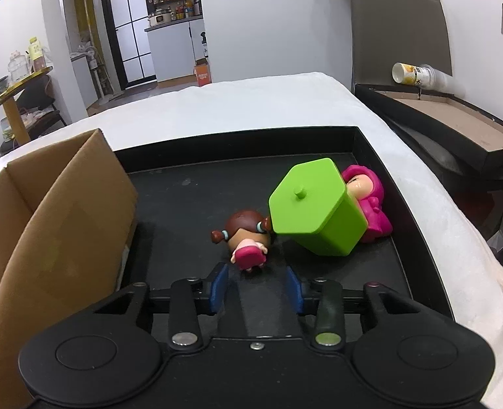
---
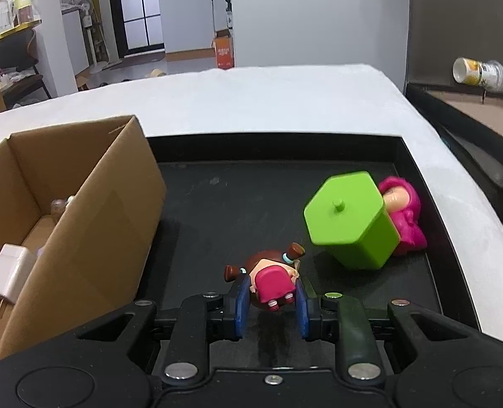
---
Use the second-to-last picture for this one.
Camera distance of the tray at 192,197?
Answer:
approximately 23.4 centimetres
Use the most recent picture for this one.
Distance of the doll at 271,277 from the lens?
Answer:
approximately 13.2 centimetres
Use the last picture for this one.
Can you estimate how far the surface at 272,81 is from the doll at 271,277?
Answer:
approximately 49.0 centimetres
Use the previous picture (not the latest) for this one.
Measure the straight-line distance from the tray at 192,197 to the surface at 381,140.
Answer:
approximately 24.5 centimetres
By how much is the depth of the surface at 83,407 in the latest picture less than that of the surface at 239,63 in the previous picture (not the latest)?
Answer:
130.9 centimetres
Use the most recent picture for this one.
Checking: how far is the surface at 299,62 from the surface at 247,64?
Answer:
approximately 26.8 centimetres
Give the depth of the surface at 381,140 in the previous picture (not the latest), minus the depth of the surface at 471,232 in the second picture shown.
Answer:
6.0 centimetres
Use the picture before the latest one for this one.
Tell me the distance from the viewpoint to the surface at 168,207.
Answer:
approximately 22.8 centimetres
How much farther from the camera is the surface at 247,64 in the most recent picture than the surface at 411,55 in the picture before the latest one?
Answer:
101.4 centimetres
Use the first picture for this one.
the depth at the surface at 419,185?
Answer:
approximately 20.9 centimetres
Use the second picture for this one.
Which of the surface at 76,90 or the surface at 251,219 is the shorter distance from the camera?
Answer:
the surface at 251,219
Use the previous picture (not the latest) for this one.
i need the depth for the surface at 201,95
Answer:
approximately 50.0 centimetres
